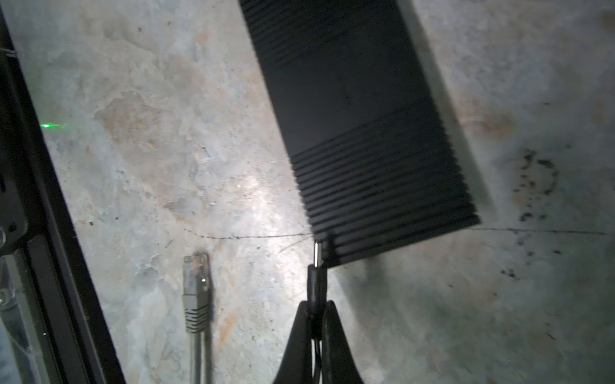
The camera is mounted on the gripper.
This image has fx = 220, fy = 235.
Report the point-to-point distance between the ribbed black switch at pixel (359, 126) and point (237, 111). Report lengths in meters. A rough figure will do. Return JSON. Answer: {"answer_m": 0.08}
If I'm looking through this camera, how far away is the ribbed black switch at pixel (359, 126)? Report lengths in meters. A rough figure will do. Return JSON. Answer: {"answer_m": 0.11}
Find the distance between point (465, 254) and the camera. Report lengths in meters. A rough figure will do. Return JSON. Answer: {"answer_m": 0.11}
